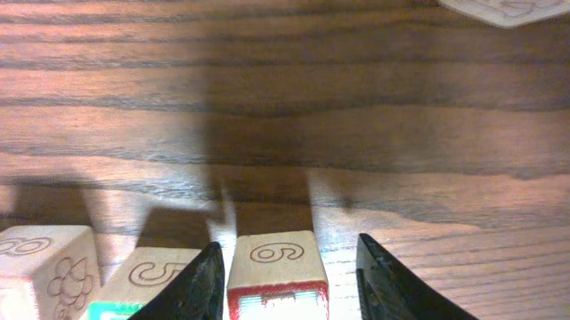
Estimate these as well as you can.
**camera to the cube at pixel <278, 284> distance pls
Give it in centimeters. Round it. Answer in JSON.**
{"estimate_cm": 8}

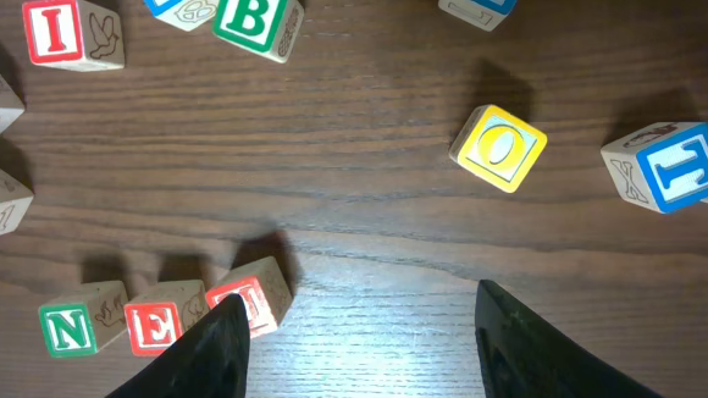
**camera to the red-faced cube at pixel <73, 27> distance pls
Give it in centimeters. Round it. Answer in JSON.**
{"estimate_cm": 19}

